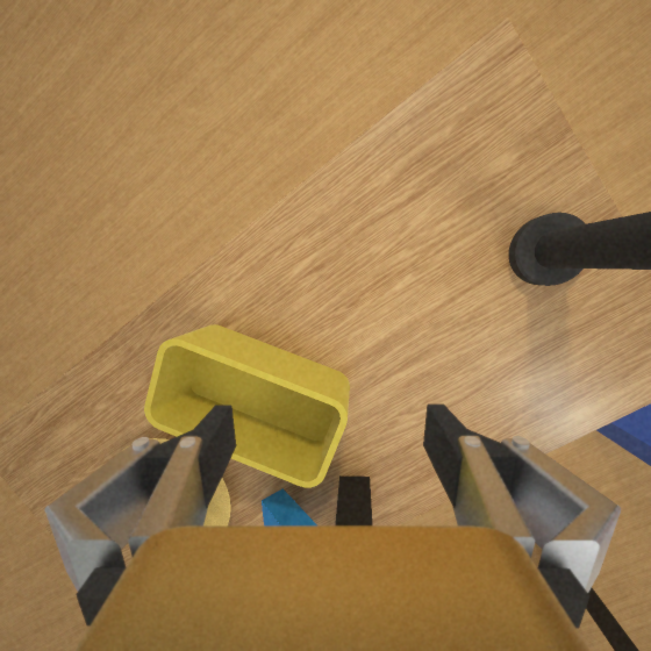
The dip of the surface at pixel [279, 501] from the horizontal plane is 90 deg.
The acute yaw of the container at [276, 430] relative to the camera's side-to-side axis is 20 deg.
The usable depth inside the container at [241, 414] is 9.2 cm.
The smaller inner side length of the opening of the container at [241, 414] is 11.1 cm.
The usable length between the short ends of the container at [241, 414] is 23.2 cm.
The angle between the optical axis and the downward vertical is 12 deg.
